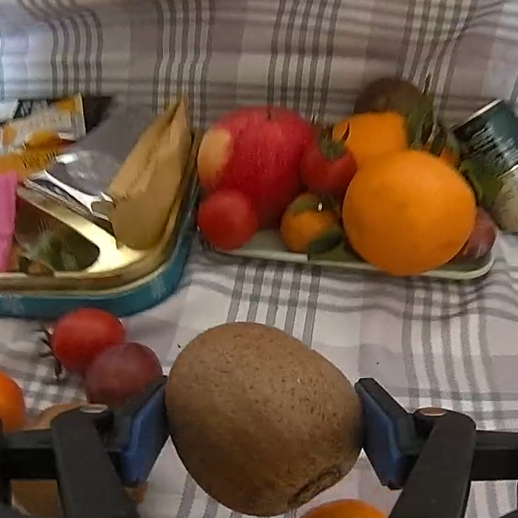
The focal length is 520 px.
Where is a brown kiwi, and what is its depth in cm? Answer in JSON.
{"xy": [263, 416], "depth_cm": 10.6}
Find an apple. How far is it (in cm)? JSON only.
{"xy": [254, 157], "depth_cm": 29.8}
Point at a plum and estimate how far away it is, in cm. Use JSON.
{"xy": [122, 373], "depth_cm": 22.0}
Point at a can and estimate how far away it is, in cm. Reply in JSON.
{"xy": [509, 174], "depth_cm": 34.2}
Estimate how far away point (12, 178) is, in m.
0.310
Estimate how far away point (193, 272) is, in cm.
30.2
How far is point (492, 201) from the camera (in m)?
0.354
